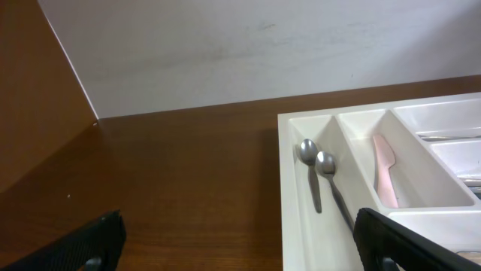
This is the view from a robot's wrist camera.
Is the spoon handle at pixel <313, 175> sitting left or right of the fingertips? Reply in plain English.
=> To line up with the spoon handle at pixel <313, 175>, the gripper must shift right.
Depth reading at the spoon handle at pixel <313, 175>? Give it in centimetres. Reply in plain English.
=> Seen from the camera, the spoon handle at pixel <313, 175> lies at a depth of 35.3 centimetres.
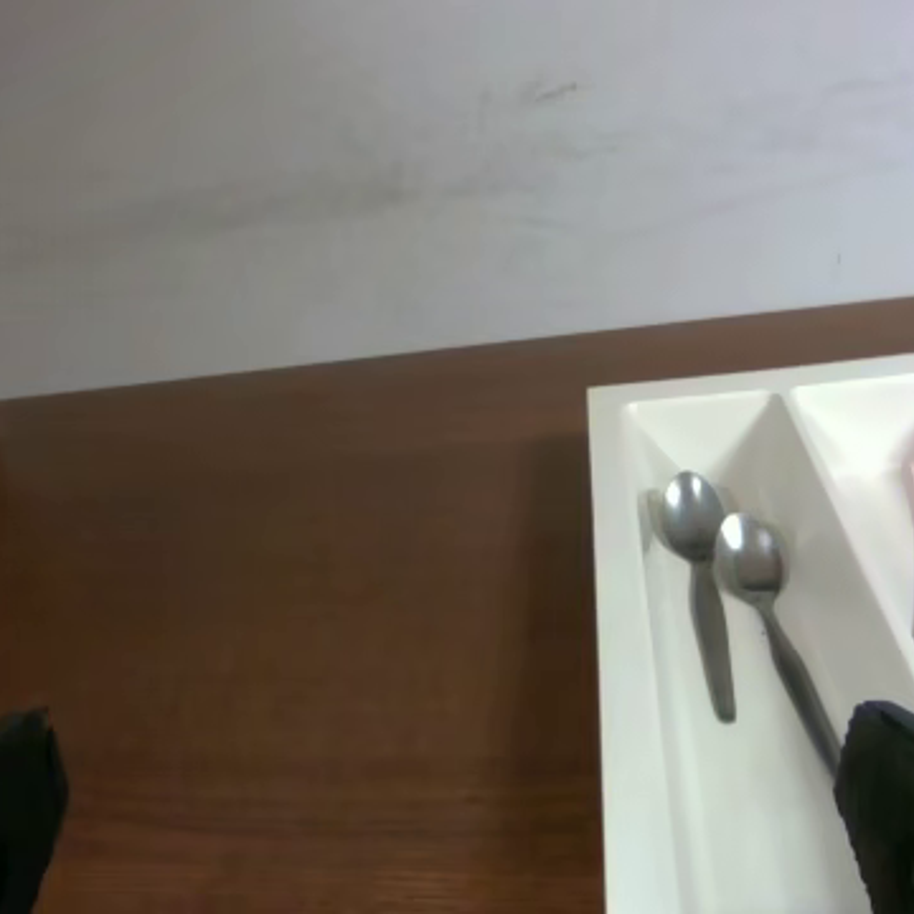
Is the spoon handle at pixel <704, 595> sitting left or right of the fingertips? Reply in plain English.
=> To line up with the spoon handle at pixel <704, 595>, the gripper must shift right.
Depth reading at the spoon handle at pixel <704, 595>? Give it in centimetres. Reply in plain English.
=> Seen from the camera, the spoon handle at pixel <704, 595> lies at a depth of 35.3 centimetres.
